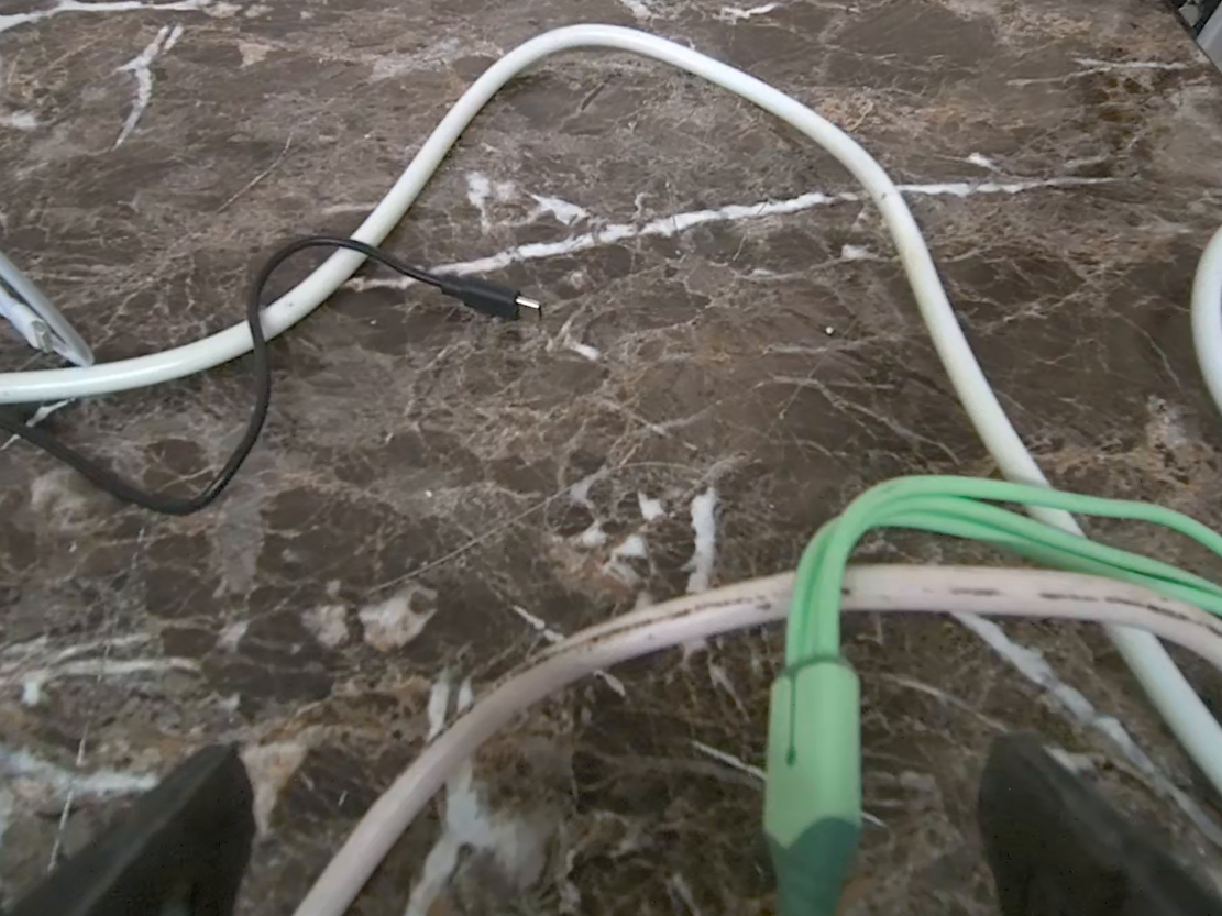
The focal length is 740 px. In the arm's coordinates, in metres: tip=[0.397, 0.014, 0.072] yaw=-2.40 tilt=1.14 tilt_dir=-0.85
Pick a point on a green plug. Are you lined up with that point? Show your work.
Green plug: pixel (811, 773)
Spot straight below the gripper: (598, 849)
Gap right in the picture ≈ 0.028 m
Gap up in the picture ≈ 0.002 m
Picture right, in the arm's axes = (cos(yaw), sin(yaw)) = (cos(-2.40), sin(-2.40)) = (-0.737, -0.675)
Picture up, in the arm's axes = (-sin(yaw), cos(yaw)) = (0.675, -0.737)
Move = gap right * picture right + gap up * picture up = 0.028 * (-0.737, -0.675) + 0.002 * (0.675, -0.737) = (-0.019, -0.020) m
Goal = tip + move = (0.397, 0.014) + (-0.019, -0.020) = (0.378, -0.006) m
Distance to move = sqrt((-0.019)^2 + (-0.020)^2) = 0.028 m
Lined up (within 0.02 m)? 0.028 >= 0.02, so no
